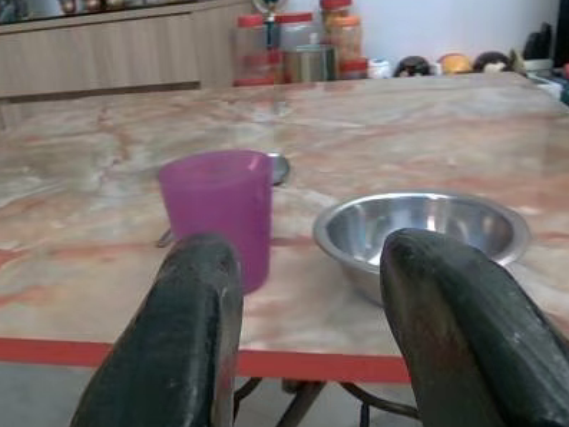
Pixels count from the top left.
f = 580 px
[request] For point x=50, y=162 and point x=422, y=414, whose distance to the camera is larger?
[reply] Point x=50, y=162 is more distant.
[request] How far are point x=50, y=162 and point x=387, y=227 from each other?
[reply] Close to 51.7 cm.
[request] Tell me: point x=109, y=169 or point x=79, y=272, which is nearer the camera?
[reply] Point x=79, y=272 is the nearer one.
